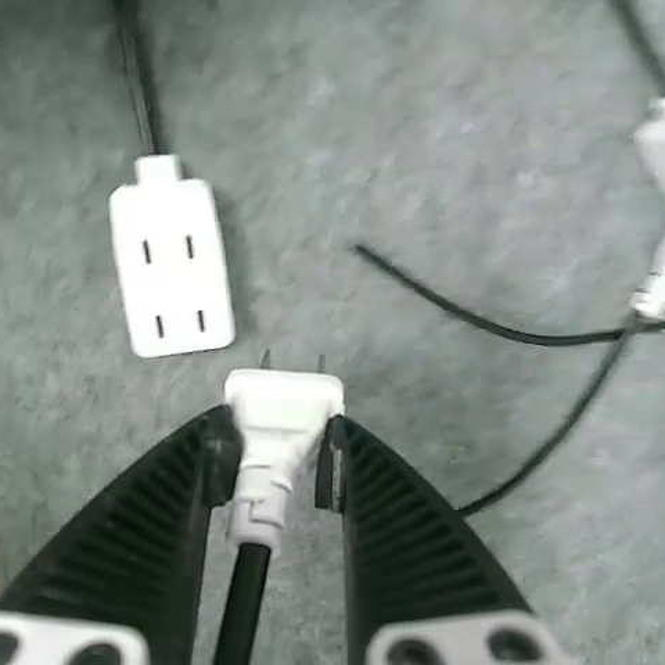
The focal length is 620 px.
Input: Which way would a fan aimed from the white two-prong plug at the white outlet socket push the air, left or right as seen by the camera?
(A) right (B) left
Output: (B) left
Input: To help a person at the camera spot the white two-prong plug, should I tell them it's right or left of the white outlet socket?
(A) left (B) right
Output: (B) right
